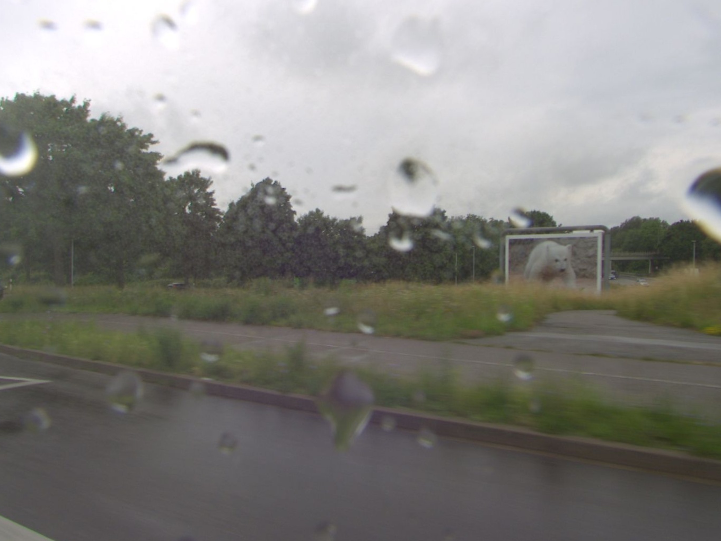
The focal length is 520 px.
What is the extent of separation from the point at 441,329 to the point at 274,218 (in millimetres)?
49909

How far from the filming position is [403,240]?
6585cm

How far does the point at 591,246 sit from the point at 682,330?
30525 mm

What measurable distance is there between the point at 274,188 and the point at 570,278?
33.8 metres

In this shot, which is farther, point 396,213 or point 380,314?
point 396,213

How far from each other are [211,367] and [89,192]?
88.1 ft

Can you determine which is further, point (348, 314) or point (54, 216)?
point (54, 216)

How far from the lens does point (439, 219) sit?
68.5m

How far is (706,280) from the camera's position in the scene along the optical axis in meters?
16.2

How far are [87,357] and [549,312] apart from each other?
14.8m

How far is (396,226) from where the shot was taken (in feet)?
220

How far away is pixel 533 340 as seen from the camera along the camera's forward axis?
34.5 feet

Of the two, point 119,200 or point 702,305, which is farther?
point 119,200

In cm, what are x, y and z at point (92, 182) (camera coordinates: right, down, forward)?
(-1537, -483, 2860)

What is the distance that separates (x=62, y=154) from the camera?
86.4 feet

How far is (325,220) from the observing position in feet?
207

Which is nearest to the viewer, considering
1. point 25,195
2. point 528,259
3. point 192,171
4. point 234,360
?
point 234,360

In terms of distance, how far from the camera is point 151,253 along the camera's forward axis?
4106 centimetres

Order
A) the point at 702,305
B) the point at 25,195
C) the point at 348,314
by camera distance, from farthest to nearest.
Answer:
1. the point at 25,195
2. the point at 702,305
3. the point at 348,314

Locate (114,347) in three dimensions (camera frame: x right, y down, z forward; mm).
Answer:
(-4238, 1279, 8599)

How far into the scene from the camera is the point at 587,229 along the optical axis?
4204 centimetres

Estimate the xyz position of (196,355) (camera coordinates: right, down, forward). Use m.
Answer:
(-2.59, 1.28, 8.02)

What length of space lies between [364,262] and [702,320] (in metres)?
50.6
